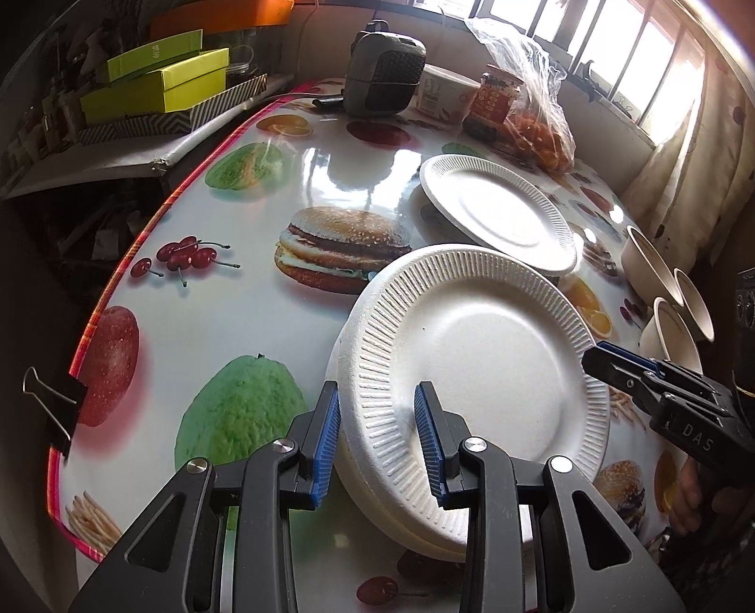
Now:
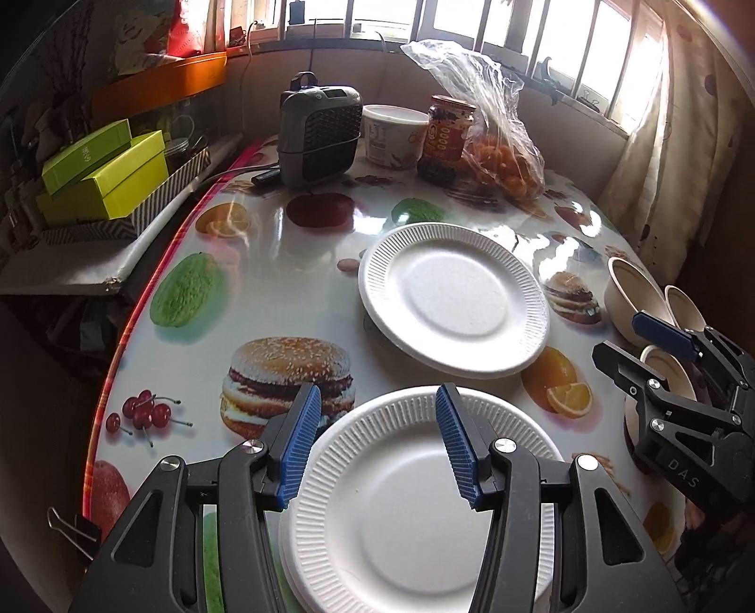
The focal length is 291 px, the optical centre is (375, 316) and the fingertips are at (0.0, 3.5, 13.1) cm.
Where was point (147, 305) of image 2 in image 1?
[203, 174]
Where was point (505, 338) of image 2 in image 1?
[541, 252]
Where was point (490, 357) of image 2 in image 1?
[530, 258]
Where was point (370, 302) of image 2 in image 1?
[431, 193]
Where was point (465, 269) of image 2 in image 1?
[508, 199]
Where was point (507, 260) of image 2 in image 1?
[543, 202]
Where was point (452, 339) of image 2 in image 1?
[498, 239]
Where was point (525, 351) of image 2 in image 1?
[559, 264]
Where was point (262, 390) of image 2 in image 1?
[322, 244]
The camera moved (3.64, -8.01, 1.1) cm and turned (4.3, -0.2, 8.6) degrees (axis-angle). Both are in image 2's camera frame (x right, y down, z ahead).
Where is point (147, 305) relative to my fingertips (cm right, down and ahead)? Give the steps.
Same point in image 1: (203, 174)
Lens distortion: too large to triangulate
Depth by eye ≈ 21.2 cm
Right of the camera ≈ -21.5 cm
Down from the camera ≈ -1.0 cm
Offset = (right, down, depth) - fingertips = (-21.5, -1.0, 21.2) - (0.0, 3.5, 13.1) = (-21.5, -4.5, 8.1) cm
Between the fingers? no
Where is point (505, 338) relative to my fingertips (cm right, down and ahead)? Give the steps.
Same point in image 1: (541, 252)
Lens distortion: too large to triangulate
Depth by eye ≈ 22.4 cm
Right of the camera ≈ 10.7 cm
Down from the camera ≈ 1.8 cm
Offset = (right, down, depth) - fingertips = (10.7, 1.8, 22.4) - (0.0, 3.5, 13.1) = (10.7, -1.7, 9.3) cm
Between the fingers? no
